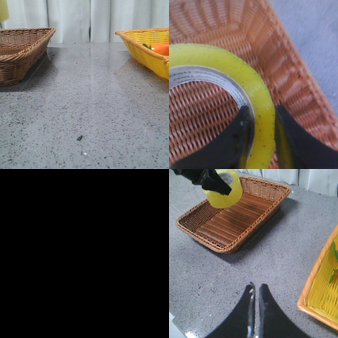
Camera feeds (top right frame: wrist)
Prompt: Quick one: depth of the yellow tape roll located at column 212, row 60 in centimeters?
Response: 11.0 cm.

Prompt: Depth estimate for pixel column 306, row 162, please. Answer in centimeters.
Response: 5.4 cm.

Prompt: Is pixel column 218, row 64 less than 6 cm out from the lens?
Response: No.

